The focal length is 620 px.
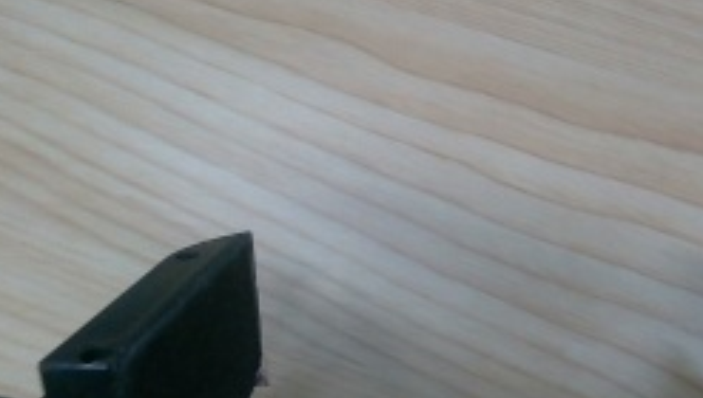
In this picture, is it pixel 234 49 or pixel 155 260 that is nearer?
pixel 155 260

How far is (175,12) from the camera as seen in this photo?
0.166 m

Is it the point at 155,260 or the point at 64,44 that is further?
the point at 64,44

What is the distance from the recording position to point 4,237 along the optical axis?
13.5cm

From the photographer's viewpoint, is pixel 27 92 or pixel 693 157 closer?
pixel 693 157

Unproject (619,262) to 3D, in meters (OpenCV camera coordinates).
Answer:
(0.053, 0.012, 0.115)

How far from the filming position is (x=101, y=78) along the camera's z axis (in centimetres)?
15.6

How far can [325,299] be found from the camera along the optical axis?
0.119 metres

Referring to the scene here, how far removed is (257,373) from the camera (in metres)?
0.112

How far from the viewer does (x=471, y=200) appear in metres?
0.127

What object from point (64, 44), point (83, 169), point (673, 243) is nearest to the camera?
point (673, 243)

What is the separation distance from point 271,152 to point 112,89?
0.141 ft

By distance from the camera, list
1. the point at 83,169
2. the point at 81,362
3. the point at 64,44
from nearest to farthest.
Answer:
the point at 81,362
the point at 83,169
the point at 64,44

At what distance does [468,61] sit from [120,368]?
4.30 inches

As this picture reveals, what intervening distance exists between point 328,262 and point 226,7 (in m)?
0.078

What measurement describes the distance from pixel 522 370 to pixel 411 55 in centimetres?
8.0

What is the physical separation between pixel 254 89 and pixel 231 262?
0.232 ft

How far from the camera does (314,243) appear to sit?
126mm

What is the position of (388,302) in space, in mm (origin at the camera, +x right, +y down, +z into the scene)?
(7, 20, 117)

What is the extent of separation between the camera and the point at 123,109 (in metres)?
0.150

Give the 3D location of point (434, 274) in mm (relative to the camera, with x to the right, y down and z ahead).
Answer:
(16, 15, 119)

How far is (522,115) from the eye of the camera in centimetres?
13.7

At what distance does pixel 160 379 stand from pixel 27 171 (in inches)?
3.60
